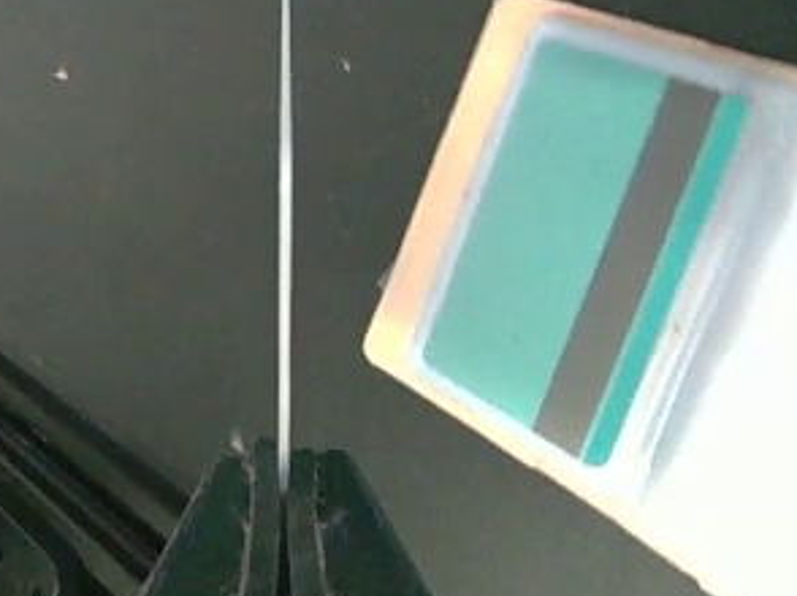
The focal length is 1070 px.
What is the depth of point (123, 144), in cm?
39.3
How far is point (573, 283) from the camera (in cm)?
24.1
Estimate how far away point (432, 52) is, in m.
0.293
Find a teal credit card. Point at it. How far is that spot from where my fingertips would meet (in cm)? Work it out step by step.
Where the fingertips would meet: pixel (282, 510), depth ≈ 9.6 cm
Teal credit card: pixel (567, 261), depth ≈ 24.3 cm
Ahead = object depth - fingertip depth = 24.3 - 9.6 = 14.7 cm
Right of the fingertips ≈ 6.9 cm
Down from the fingertips ≈ -0.6 cm
Straight-line distance = √(ahead² + right² + down²) = √(14.7² + 6.9² + (-0.6)²) = 16.2 cm
